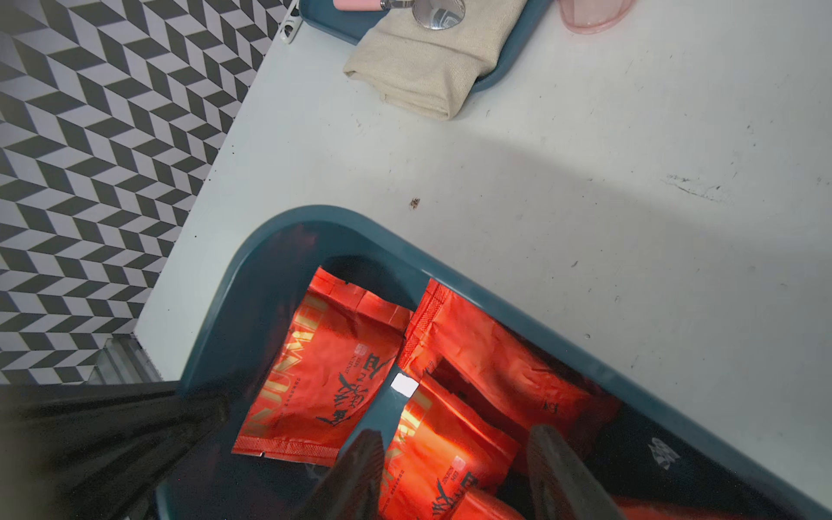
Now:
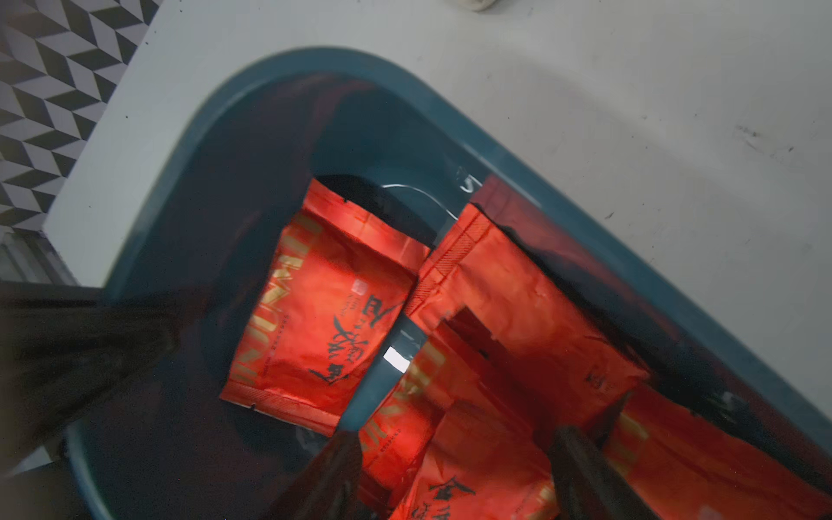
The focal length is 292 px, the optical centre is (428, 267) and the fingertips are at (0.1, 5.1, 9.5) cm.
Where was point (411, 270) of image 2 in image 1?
[400, 330]
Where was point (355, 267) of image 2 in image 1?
[356, 334]
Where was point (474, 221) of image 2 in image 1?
[438, 288]
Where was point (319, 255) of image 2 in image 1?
[326, 328]
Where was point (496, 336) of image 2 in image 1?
[469, 378]
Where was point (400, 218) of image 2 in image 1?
[388, 286]
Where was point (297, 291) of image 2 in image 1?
[308, 358]
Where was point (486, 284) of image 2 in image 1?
[456, 336]
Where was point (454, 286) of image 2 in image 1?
[432, 340]
